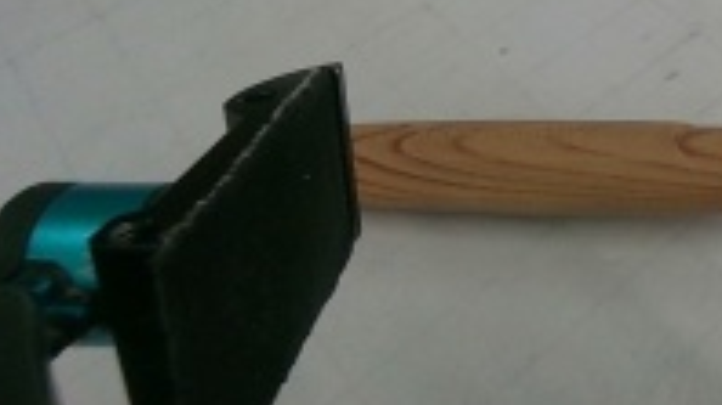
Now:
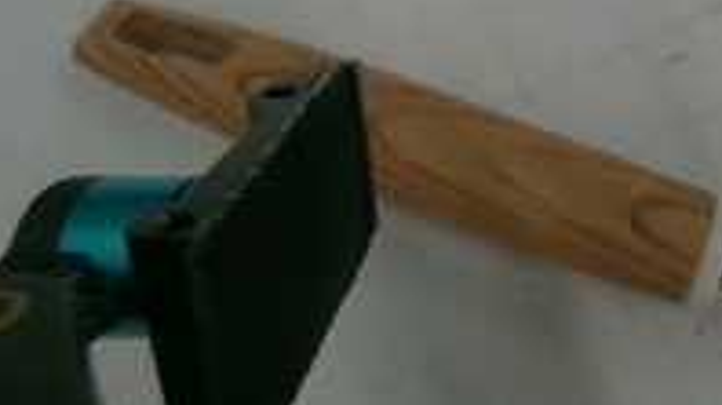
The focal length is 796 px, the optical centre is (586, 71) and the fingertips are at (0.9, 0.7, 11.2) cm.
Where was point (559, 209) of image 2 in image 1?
[624, 156]
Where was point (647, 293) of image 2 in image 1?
[713, 213]
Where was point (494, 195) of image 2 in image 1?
[567, 162]
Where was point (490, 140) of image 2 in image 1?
[551, 129]
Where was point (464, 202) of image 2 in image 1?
[545, 176]
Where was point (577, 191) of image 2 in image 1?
[631, 140]
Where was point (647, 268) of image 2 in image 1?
[706, 177]
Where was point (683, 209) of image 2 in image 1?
[716, 132]
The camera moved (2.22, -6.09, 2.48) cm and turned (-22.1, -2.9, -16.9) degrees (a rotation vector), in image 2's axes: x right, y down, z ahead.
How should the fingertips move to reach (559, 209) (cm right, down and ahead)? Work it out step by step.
Match in image 1: (624, 156)
Lens distortion: small
Corrected for the turn = (624, 156) rotated by (22.1, 2.9, 16.9) degrees = (685, -139)
Parallax in y = -139 - 209 = -348 px
Pixels from centre = -139 - 71 = -210 px
Depth = (focal length * move down - pixels from centre * move ahead) / parallax = (796 * (-6.09) - (-210) * 2.48) / (-348) = (-4847.64 - (-520.8)) / (-348) = -4326.84 / (-348) = 12.4 cm
Right of the camera = (x - centre x) * depth / focal length = (559 - 586) * 12.4 / 796 = -0.4 cm
Down from the camera = (y - centre y) * depth / focal length = (209 - 71) * 12.4 / 796 = 2.1 cm
From the fingertips = (right, down, depth) - fingertips = (-0.4, 2.1, 12.4) - (0.9, 0.7, 11.2) = (-1.3, 1.4, 1.2) cm
Would closing now pinch that exact spot? maybe
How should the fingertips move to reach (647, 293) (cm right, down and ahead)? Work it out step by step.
Match in image 1: (713, 213)
Lens distortion: small
Corrected for the turn = (713, 213) rotated by (22.1, 2.9, 16.9) degrees = (753, -56)
Parallax in y = -56 - 293 = -349 px
Pixels from centre = -56 - 71 = -127 px
Depth = (focal length * move down - pixels from centre * move ahead) / parallax = (796 * (-6.09) - (-127) * 2.48) / (-349) = (-4847.64 - (-314.96)) / (-349) = -4532.68 / (-349) = 13.0 cm
Right of the camera = (x - centre x) * depth / focal length = (647 - 586) * 13.0 / 796 = 1.0 cm
Down from the camera = (y - centre y) * depth / focal length = (293 - 71) * 13.0 / 796 = 3.6 cm
From the fingertips = (right, down, depth) - fingertips = (1.0, 3.6, 13.0) - (0.9, 0.7, 11.2) = (0.1, 2.9, 1.8) cm
Would closing now pinch that exact spot? no
